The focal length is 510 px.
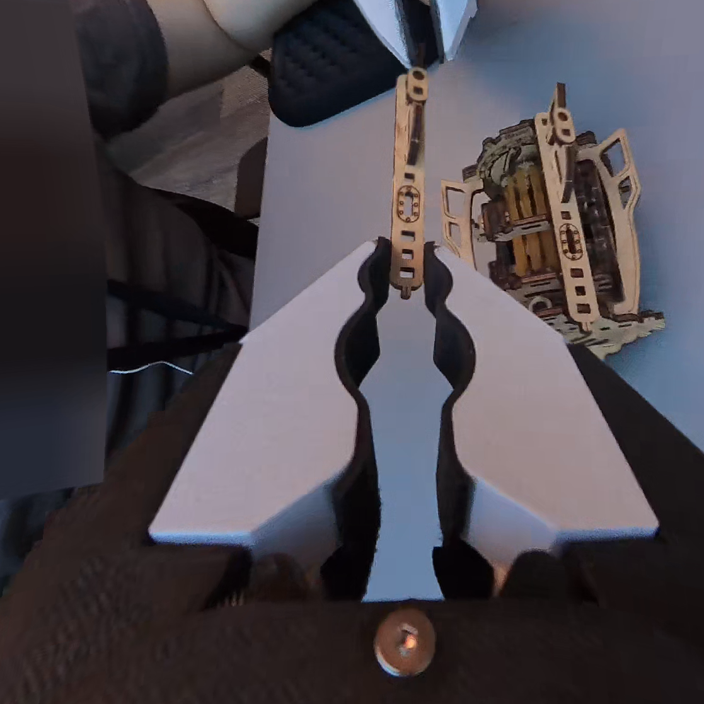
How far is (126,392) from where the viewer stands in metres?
0.38

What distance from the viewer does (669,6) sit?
0.661ft

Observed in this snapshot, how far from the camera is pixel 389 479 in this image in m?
0.28

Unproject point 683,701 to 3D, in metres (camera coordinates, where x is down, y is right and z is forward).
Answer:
(0.031, 0.031, 0.047)

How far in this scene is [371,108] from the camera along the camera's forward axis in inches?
13.05

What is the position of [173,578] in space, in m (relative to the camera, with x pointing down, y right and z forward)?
(0.025, -0.020, 0.067)

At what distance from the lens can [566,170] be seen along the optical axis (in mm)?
152

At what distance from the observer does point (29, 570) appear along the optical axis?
0.228 ft

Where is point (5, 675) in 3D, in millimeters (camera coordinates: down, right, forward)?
(32, -34, 61)

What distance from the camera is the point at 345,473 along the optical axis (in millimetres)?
75

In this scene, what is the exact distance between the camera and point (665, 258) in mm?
195

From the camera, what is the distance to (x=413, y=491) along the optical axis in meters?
0.27
